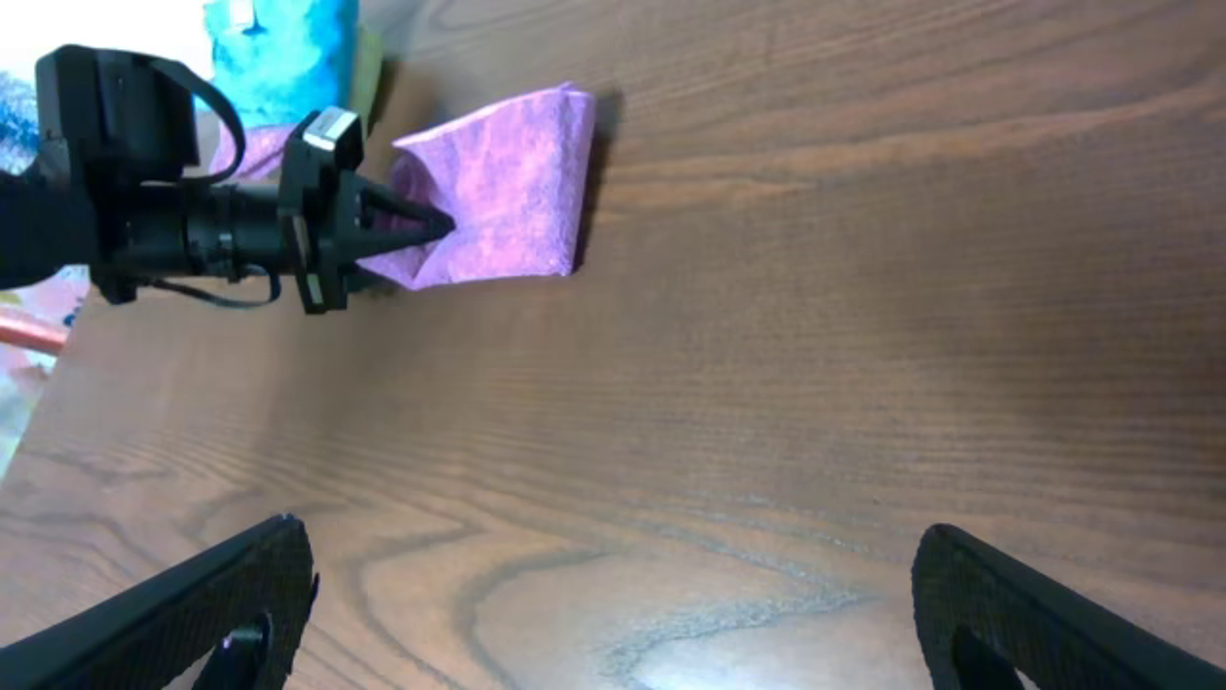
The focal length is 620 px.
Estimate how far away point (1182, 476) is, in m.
0.192
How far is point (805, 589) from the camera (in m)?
0.238
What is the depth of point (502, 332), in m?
0.374
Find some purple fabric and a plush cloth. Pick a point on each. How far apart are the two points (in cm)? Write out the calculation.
Purple fabric: pixel (495, 165), depth ≈ 38.1 cm
Plush cloth: pixel (282, 39), depth ≈ 53.2 cm
Difference across the image ≈ 26.2 cm
Depth difference = 53.2 − 38.1 = 15.1 cm
Distance = √(difference across the image² + depth difference²) = √(26.2² + 15.1²) = 30.2 cm
